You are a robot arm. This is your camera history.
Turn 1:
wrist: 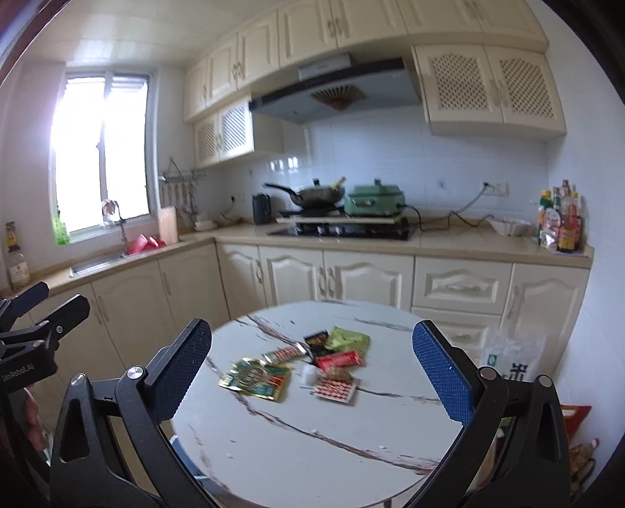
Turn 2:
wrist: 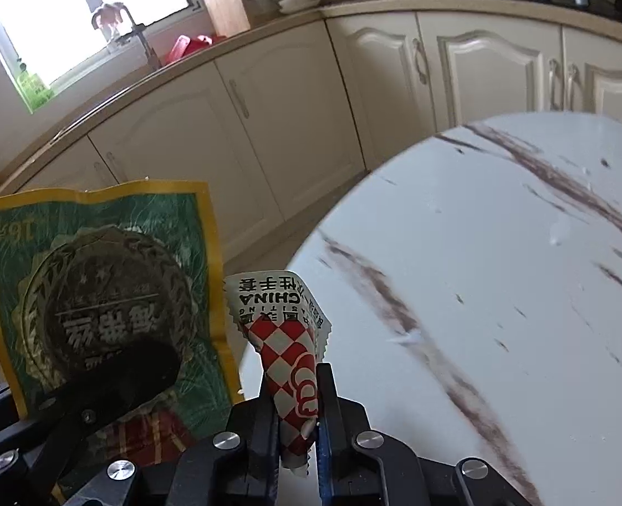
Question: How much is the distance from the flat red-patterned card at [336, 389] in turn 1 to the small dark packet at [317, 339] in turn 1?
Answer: From the flat red-patterned card at [336, 389] in turn 1 to the small dark packet at [317, 339] in turn 1 it is 139mm.

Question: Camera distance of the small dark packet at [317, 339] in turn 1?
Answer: The estimated depth of the small dark packet at [317, 339] in turn 1 from the camera is 478mm.

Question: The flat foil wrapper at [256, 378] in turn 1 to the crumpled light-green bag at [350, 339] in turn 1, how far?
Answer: The flat foil wrapper at [256, 378] in turn 1 and the crumpled light-green bag at [350, 339] in turn 1 sit about 206mm from each other.

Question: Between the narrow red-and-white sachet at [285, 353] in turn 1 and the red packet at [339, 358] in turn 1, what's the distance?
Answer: The distance from the narrow red-and-white sachet at [285, 353] in turn 1 to the red packet at [339, 358] in turn 1 is 110mm.

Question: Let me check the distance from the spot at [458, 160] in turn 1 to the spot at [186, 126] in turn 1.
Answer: The 3D distance between the spot at [458, 160] in turn 1 and the spot at [186, 126] in turn 1 comes to 2141mm.

